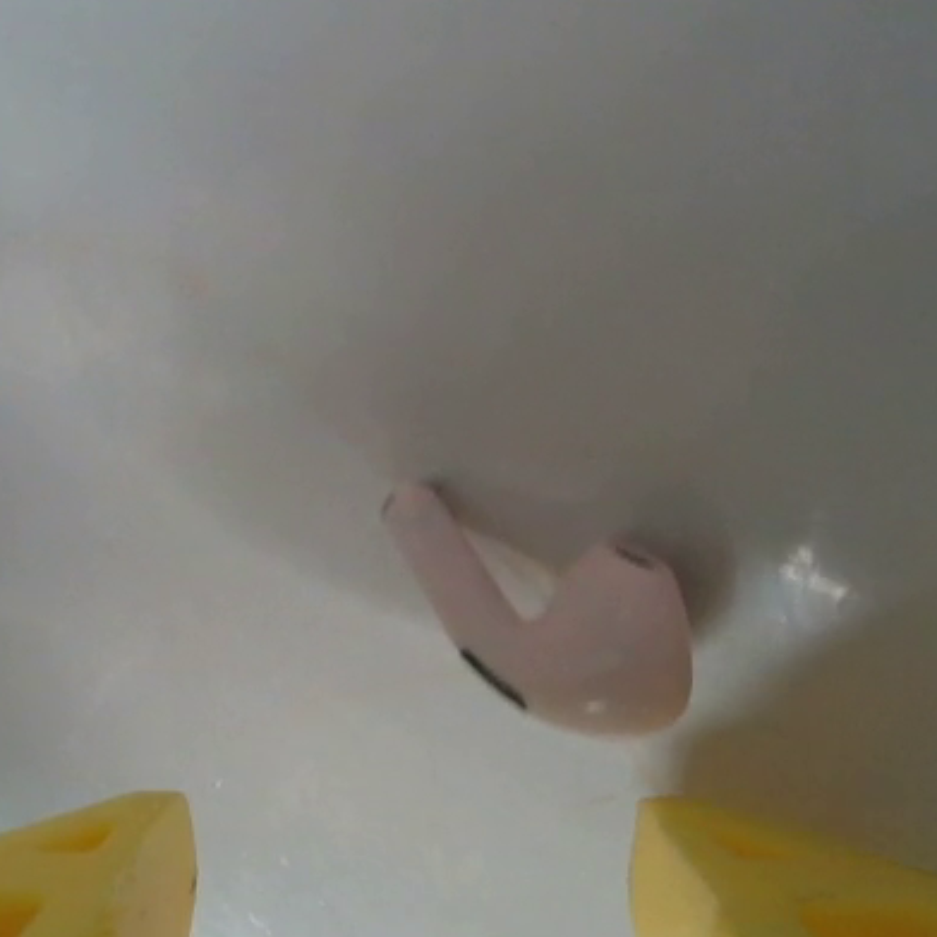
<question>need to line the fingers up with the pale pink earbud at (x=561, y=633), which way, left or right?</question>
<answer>right</answer>
